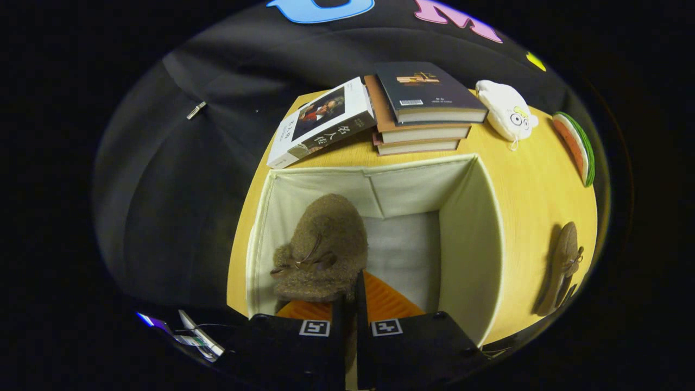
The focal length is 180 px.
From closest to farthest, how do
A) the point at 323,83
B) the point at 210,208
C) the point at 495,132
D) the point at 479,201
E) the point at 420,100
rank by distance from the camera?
1. the point at 479,201
2. the point at 420,100
3. the point at 495,132
4. the point at 323,83
5. the point at 210,208

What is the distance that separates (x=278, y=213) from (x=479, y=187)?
0.193 m

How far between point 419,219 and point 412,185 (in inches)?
4.69

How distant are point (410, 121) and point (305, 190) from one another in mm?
209

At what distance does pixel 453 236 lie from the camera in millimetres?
192

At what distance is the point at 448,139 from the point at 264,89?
0.719 metres

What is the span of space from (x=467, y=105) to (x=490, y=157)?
14.7 cm

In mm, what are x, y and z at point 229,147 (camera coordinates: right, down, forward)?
(-600, -309, 679)

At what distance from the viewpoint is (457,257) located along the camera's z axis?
17.1 centimetres

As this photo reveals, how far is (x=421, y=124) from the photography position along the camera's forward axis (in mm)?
249

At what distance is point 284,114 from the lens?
680mm

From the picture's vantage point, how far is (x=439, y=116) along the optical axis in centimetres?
22.9

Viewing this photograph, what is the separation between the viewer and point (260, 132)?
2.425 feet

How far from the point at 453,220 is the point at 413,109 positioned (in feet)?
0.628

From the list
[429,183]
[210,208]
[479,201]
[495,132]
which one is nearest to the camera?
[479,201]

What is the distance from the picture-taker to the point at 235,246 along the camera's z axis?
1.203 ft

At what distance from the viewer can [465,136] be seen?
0.263m

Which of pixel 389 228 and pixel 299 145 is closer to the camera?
pixel 389 228

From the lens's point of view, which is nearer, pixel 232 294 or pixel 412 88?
pixel 412 88

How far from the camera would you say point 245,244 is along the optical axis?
0.356m

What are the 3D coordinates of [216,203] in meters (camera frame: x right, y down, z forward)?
(-0.613, 0.004, 0.637)

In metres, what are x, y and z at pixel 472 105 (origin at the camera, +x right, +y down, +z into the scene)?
(0.197, -0.184, 0.199)

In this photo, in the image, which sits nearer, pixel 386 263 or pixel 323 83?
pixel 386 263
